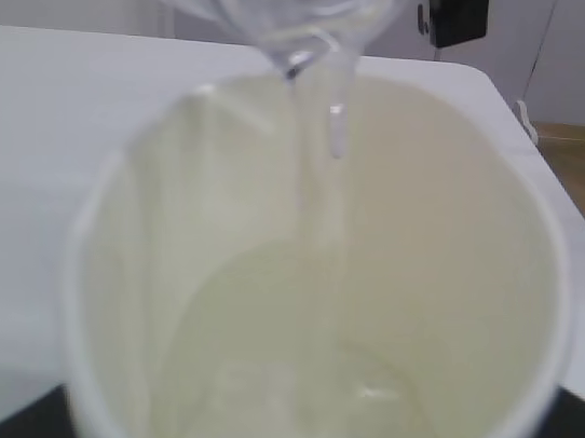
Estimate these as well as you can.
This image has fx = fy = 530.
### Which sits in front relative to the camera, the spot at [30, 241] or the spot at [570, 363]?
the spot at [570, 363]

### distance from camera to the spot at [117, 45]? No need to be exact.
470 millimetres

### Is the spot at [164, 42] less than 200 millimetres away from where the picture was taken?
no

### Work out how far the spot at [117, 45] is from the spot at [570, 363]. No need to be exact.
425 millimetres

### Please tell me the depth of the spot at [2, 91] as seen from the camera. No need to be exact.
382 millimetres

